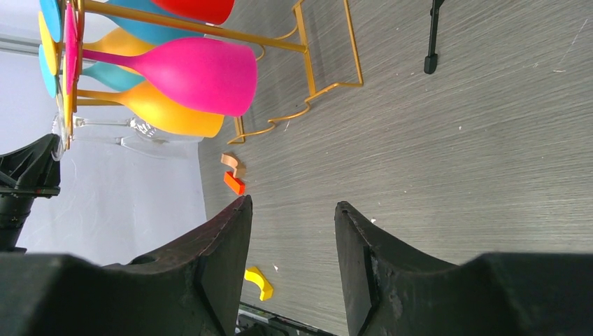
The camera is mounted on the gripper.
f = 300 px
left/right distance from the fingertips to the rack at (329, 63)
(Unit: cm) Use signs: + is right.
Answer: +5.1
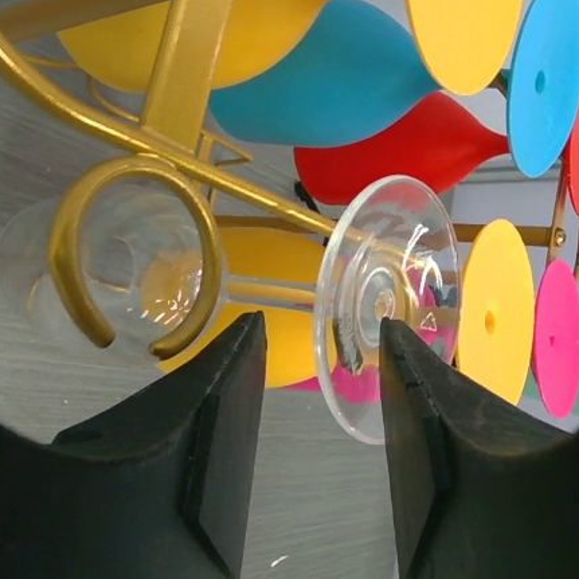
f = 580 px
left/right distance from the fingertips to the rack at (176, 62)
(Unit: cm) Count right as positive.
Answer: -2.4
